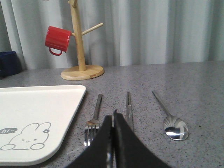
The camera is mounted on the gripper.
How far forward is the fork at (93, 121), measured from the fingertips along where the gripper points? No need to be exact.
Around 0.15 m forward.
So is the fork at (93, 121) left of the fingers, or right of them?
My answer: left.
